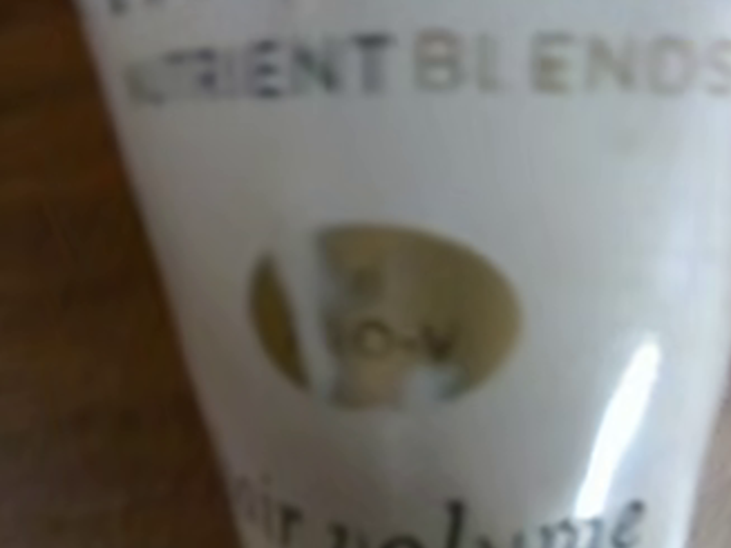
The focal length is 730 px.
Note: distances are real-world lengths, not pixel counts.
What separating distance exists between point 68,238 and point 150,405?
23 millimetres

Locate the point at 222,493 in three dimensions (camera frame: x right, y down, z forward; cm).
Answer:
(-1.9, 3.0, 10.1)

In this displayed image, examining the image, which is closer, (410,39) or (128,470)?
(410,39)

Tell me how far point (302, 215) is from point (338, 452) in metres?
0.021

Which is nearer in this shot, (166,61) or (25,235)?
(166,61)

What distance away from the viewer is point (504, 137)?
59mm

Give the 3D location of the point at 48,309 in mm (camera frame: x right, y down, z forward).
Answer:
(-37, 4, 92)

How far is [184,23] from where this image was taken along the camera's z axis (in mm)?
65

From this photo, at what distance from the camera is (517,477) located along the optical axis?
0.063 m

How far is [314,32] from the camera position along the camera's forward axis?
5.9cm

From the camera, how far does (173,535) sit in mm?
101

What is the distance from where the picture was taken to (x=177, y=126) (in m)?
0.068

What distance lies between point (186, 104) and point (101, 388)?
44mm

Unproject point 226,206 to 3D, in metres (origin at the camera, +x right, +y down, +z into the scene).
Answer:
(-0.012, -0.006, 0.066)

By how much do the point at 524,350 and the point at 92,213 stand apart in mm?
55

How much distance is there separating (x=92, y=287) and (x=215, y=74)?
39 millimetres

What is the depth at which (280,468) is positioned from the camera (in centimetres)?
6.8

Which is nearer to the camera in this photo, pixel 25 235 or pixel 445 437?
pixel 445 437

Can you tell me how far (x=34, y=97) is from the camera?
0.284ft

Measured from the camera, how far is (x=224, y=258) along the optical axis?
68 mm
